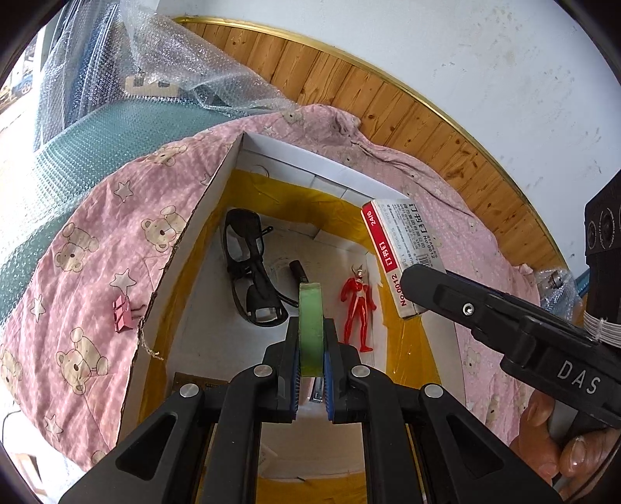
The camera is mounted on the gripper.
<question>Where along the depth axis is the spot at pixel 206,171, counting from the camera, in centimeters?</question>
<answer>Somewhere near 30.3 centimeters.</answer>
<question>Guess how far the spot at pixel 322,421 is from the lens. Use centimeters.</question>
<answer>Close to 20.3 centimeters.</answer>
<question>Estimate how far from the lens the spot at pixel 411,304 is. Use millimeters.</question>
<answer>The depth is 116 millimeters.</answer>
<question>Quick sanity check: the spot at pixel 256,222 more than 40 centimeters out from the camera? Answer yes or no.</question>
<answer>no</answer>
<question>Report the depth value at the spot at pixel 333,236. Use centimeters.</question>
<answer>About 32.8 centimeters.</answer>
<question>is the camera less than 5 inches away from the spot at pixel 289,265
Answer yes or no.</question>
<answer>no</answer>
